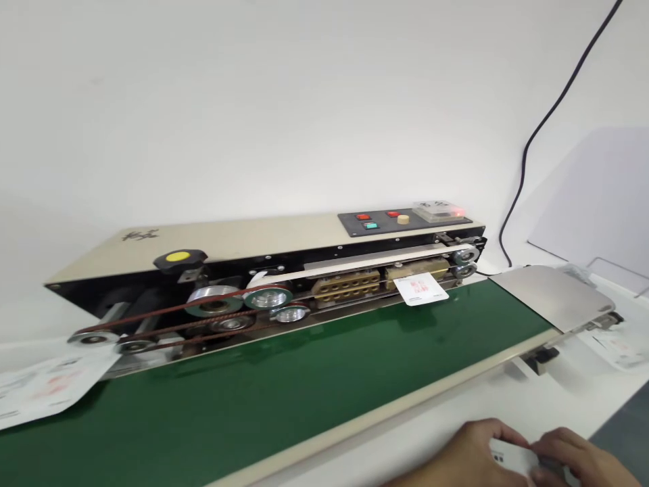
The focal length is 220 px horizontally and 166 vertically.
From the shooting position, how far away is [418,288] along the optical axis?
0.288 m

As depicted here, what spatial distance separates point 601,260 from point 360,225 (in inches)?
29.48

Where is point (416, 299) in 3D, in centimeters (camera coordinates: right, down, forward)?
(12.0, 10.2, 27.3)

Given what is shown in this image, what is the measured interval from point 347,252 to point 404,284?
0.105m

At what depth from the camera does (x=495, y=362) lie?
0.672 feet

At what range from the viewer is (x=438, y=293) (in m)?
0.272

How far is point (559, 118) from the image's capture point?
358 millimetres

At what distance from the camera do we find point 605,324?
0.225m

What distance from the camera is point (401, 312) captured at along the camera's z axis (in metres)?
0.336

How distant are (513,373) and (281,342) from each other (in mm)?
401

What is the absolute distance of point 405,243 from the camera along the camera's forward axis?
0.328 meters

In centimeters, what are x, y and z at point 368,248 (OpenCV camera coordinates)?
(6.4, 0.9, 32.7)

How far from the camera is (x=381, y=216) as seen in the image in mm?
388

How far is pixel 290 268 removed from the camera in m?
0.325

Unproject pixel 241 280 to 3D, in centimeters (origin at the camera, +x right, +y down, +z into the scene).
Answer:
(-9.6, 6.0, 32.2)
